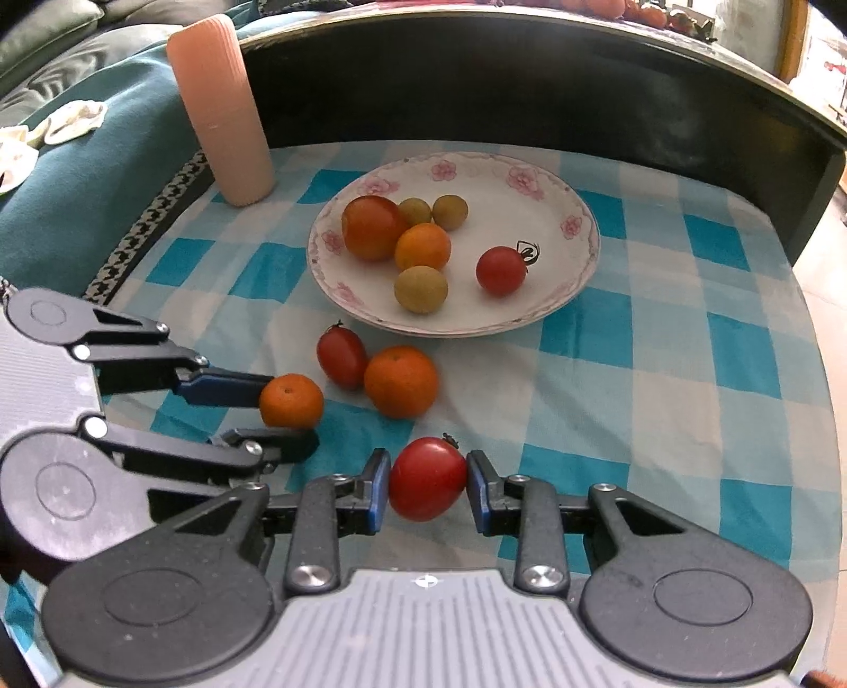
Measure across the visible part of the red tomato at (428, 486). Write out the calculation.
Real size ≈ 3.0 cm
Endpoints: (422, 437), (433, 519)
Apparent size = √((433 − 422)² + (519 − 437)²) = 83 px
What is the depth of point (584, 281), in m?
0.194
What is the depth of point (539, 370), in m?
0.208
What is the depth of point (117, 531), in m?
0.071
